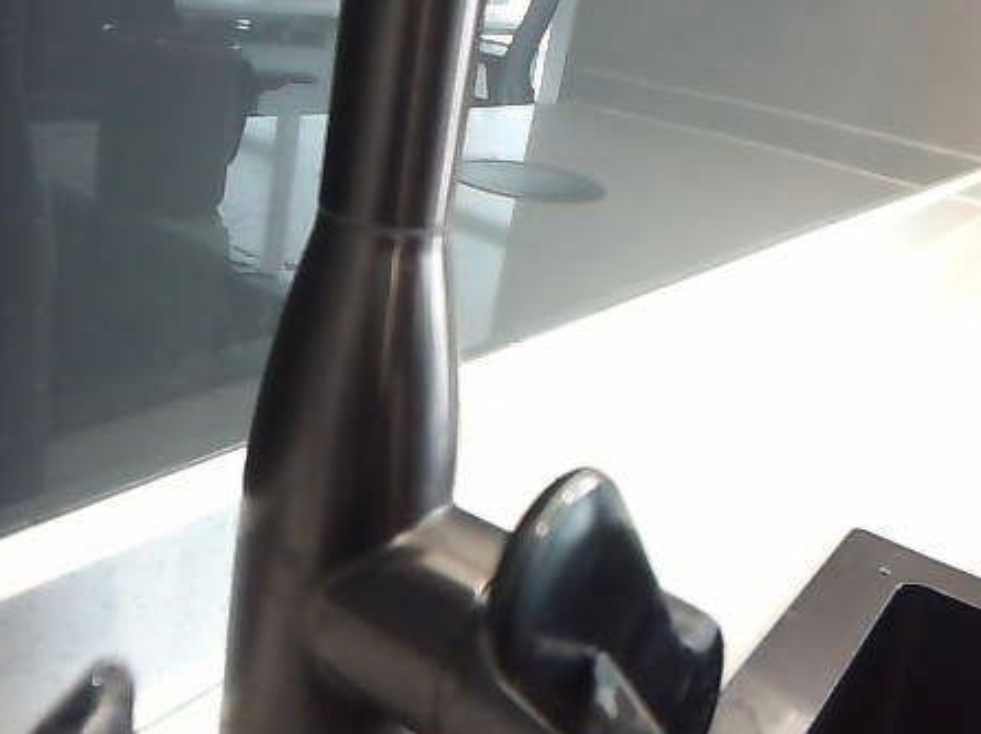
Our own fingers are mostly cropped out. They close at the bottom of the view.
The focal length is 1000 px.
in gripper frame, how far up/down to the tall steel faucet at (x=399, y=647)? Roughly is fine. down: 5 cm
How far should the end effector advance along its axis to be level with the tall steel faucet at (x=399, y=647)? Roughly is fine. 5 cm
